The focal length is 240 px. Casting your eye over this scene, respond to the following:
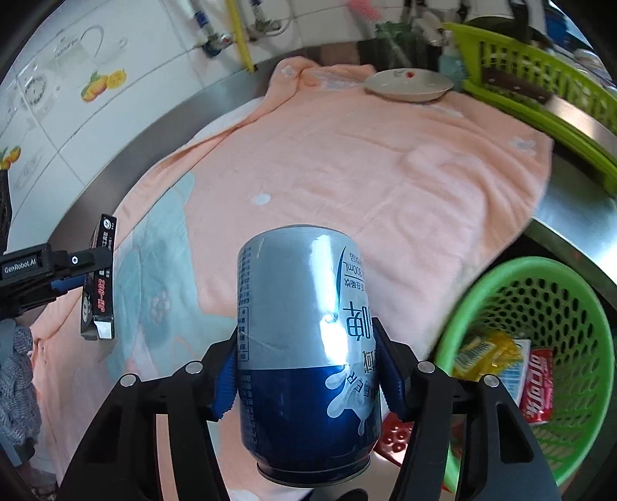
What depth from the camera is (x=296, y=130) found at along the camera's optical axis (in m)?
0.34

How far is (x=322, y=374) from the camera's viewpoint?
7.3cm

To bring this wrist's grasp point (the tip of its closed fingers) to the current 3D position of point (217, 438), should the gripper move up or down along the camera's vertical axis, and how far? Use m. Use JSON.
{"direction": "down", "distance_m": 0.097}

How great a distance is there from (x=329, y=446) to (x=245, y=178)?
30.9 centimetres

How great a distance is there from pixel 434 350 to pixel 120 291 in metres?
0.38

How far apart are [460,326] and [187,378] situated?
0.20 meters

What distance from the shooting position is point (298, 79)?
0.47 metres

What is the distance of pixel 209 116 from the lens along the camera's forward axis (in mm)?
403

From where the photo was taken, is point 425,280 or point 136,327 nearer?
point 425,280

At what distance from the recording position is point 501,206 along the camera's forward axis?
181 mm

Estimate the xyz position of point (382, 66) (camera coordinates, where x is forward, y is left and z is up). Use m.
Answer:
(0.413, -0.185, 0.483)

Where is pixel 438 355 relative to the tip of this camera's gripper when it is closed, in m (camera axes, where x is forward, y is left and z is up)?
(0.034, -0.106, -0.040)

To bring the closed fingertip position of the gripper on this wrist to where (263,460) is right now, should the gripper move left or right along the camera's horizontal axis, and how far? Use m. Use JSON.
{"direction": "left", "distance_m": 0.018}

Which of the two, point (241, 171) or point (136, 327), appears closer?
point (136, 327)

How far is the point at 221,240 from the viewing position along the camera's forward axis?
0.803 feet

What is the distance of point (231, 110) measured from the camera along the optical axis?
0.43 m

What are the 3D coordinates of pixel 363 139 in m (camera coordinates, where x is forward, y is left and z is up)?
(0.281, -0.075, 0.164)

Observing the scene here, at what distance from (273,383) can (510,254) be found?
273mm

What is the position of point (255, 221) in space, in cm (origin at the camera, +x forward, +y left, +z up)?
(24.5, 5.6, 4.3)

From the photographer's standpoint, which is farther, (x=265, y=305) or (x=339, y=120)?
(x=339, y=120)

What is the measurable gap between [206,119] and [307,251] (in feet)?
1.57

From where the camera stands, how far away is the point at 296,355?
7.6cm

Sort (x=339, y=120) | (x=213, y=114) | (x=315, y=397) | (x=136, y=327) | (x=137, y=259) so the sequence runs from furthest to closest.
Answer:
(x=213, y=114) > (x=339, y=120) > (x=137, y=259) > (x=136, y=327) > (x=315, y=397)

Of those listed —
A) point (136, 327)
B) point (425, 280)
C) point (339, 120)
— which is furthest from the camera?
point (339, 120)

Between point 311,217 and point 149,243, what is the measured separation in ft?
0.79

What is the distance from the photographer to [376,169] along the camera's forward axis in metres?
0.24

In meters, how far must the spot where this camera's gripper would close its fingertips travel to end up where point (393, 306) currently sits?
0.07
